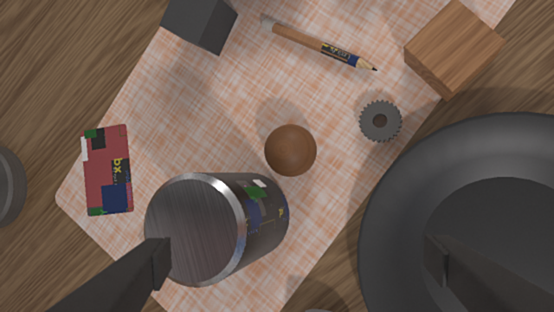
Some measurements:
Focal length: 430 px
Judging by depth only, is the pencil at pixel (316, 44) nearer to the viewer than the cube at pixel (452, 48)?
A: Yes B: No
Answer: B
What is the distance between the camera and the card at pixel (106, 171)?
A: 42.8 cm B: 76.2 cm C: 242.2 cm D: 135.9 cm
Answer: A
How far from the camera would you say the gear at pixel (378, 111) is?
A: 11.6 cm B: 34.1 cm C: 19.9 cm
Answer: B
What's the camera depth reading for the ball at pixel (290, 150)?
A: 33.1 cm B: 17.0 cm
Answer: A
